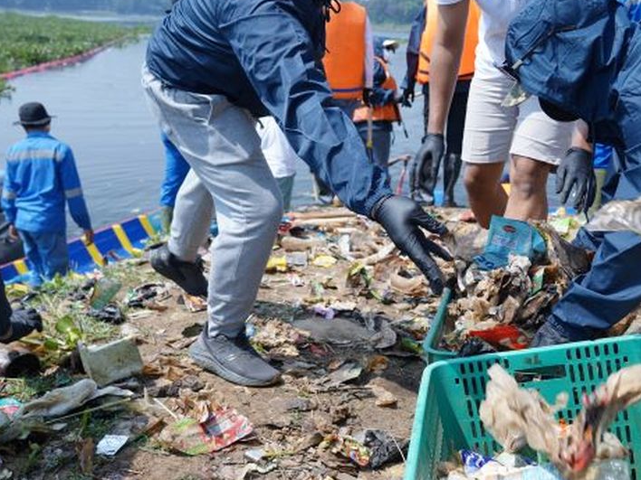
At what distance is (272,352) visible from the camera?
3320mm

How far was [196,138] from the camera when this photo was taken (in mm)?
2866

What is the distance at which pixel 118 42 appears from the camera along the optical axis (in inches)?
1861

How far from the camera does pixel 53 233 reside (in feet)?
21.5

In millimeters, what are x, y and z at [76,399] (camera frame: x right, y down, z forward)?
(-946, 620, 2753)

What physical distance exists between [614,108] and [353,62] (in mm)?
4658

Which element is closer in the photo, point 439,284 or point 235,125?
point 439,284

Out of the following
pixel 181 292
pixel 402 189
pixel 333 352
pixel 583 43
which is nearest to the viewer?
pixel 583 43

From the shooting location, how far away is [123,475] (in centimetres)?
239

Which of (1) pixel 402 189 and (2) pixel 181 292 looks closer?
(2) pixel 181 292

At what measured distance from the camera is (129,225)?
752 centimetres

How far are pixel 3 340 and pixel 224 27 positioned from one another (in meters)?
1.64

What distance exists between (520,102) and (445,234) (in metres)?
0.73

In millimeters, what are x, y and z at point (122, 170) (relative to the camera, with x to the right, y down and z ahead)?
(-3275, -1155, 11789)

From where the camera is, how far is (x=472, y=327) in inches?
106

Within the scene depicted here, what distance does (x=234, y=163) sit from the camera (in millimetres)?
2796

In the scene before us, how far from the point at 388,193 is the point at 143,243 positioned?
17.7 feet

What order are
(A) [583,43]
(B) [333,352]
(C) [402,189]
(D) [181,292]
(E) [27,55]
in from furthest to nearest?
1. (E) [27,55]
2. (C) [402,189]
3. (D) [181,292]
4. (B) [333,352]
5. (A) [583,43]

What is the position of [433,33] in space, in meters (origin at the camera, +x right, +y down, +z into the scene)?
(1.05, -1.92, 6.52)

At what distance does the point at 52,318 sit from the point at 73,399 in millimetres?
1176

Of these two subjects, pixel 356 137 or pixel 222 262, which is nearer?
pixel 356 137

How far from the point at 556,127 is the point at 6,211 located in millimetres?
5285

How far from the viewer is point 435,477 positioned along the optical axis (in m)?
1.74
